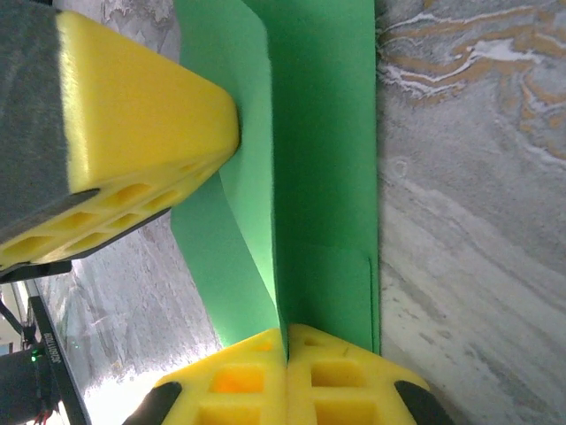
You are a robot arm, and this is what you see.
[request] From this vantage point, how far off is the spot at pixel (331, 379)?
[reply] 7.2 centimetres
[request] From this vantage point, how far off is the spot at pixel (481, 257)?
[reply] 6.5 centimetres
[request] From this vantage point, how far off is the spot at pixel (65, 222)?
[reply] 7.6 centimetres
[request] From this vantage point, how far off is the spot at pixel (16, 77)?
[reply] 6.3 centimetres
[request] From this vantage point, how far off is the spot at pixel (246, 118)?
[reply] 9.1 centimetres
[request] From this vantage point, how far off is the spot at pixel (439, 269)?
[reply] 7.0 centimetres
